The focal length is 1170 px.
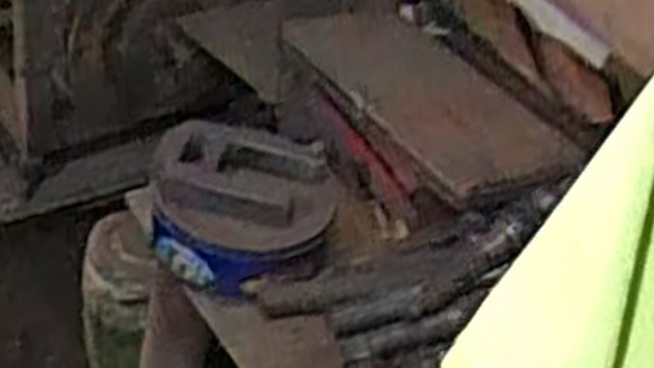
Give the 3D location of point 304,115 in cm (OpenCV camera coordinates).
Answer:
(-3.0, -9.1, 153.5)

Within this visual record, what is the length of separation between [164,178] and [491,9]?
1.904 ft

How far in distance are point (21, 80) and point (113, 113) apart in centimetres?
16.3

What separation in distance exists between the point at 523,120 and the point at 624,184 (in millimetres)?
978

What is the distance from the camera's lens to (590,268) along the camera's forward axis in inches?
13.85

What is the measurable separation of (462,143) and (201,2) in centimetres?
61.5

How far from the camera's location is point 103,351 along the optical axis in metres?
1.508

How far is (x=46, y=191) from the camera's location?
5.648 ft

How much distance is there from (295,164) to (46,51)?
0.558 m

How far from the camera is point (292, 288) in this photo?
1162 mm

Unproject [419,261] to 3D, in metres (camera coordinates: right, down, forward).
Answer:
(0.095, 0.080, 1.213)

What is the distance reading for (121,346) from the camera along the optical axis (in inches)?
59.67

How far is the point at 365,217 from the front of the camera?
47.38 inches

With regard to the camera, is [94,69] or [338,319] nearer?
[338,319]

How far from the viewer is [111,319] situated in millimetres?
1484

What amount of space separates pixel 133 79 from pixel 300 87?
0.988 ft

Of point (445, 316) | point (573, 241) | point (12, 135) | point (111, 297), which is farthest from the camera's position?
point (12, 135)

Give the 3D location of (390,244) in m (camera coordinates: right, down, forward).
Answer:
(0.066, 0.063, 1.219)

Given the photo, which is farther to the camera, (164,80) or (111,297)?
(164,80)

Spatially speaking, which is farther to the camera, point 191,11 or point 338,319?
point 191,11

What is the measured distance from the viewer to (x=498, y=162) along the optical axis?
4.150ft

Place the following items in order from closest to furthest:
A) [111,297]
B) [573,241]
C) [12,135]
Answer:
[573,241] → [111,297] → [12,135]

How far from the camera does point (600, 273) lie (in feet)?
1.141
